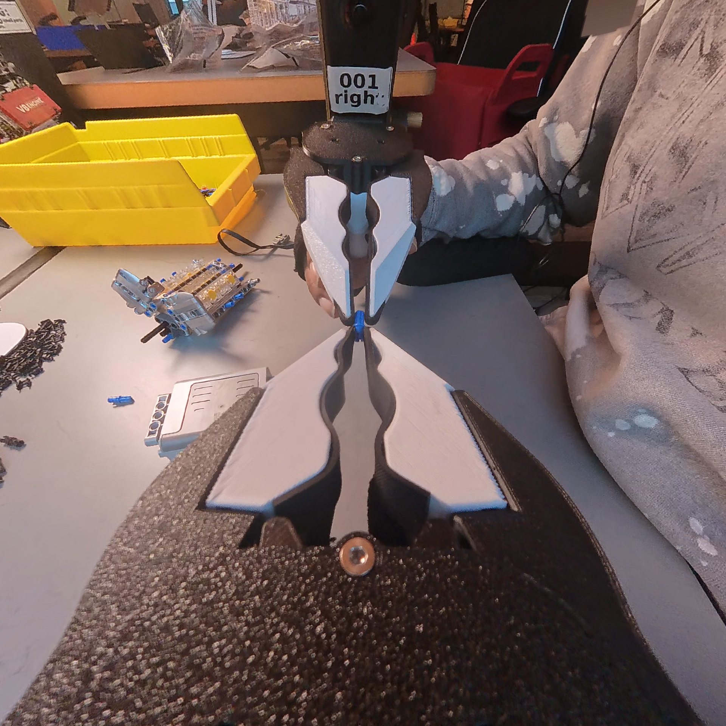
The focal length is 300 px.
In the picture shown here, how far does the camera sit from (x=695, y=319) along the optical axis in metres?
0.168

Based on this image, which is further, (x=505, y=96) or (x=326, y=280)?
(x=505, y=96)

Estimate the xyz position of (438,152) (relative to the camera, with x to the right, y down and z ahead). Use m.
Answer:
(0.226, -0.627, 0.910)

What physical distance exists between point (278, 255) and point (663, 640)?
0.439 meters

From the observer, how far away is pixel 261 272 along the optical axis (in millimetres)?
364

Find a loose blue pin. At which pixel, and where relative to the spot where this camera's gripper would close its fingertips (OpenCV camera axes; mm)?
[120, 400], offset (-192, 44, 88)

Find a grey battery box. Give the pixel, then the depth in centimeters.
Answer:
(208, 404), 20.2 centimeters

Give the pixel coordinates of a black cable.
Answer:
[251, 243]

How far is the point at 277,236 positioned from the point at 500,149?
0.279 meters

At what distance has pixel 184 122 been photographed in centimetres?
46.5

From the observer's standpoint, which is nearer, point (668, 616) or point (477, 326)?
point (668, 616)

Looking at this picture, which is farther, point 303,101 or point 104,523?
point 303,101

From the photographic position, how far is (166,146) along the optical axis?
0.488m

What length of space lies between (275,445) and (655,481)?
0.673ft

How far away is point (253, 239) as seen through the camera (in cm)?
42.1

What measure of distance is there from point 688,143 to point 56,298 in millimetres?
550

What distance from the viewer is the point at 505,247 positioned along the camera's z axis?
0.346m

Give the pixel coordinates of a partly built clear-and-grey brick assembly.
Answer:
(188, 292)

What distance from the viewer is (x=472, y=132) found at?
2.736ft

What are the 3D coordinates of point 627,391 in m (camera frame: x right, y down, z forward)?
(0.150, 0.016, 0.173)

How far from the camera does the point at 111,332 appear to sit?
0.987 ft
